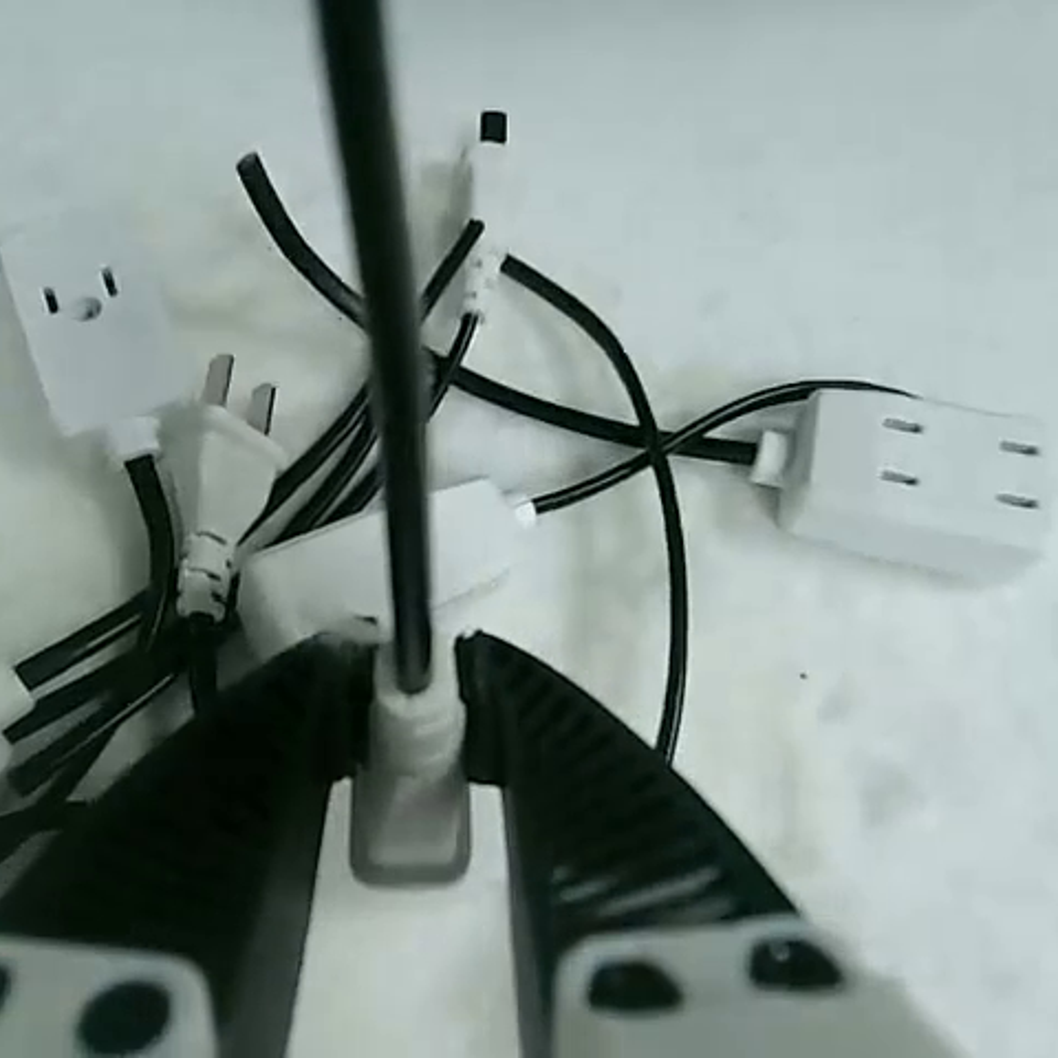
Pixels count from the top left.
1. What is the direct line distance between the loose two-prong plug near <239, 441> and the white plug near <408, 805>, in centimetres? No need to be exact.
10
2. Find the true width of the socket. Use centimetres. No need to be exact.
3
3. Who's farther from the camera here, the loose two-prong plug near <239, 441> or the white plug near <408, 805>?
loose two-prong plug
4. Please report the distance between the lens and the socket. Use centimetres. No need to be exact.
20
